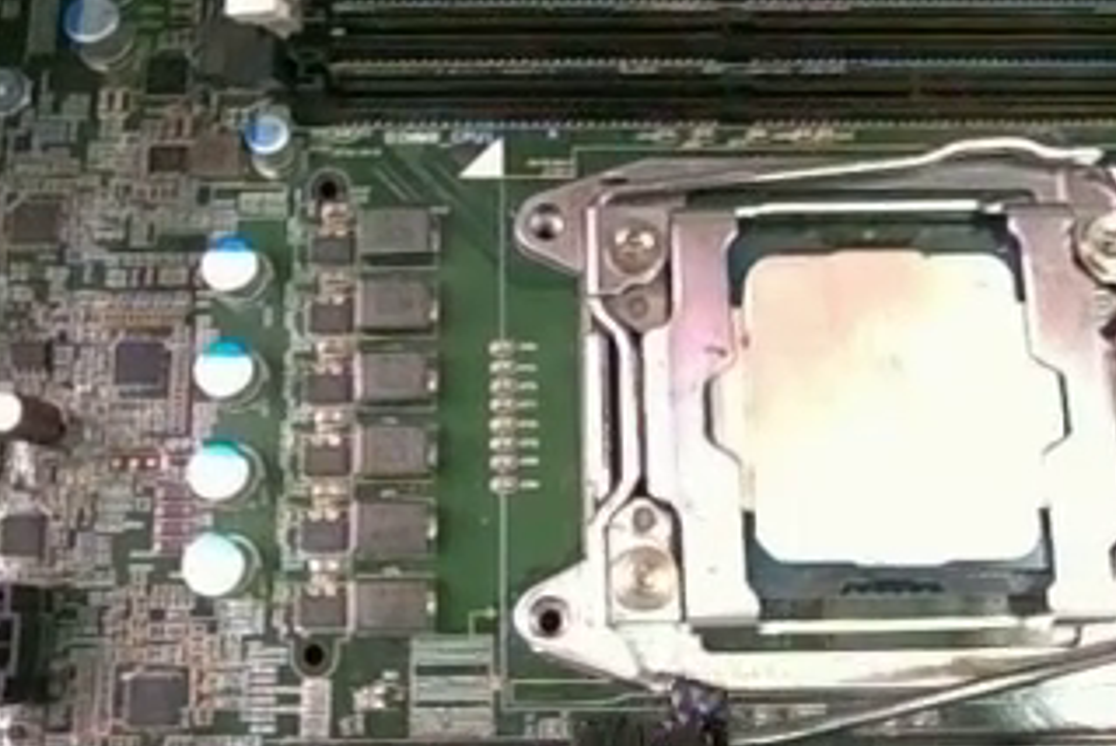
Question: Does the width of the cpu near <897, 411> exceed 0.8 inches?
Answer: yes

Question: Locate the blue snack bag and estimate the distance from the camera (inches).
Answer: not in the image

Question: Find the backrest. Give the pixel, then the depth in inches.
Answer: not in view

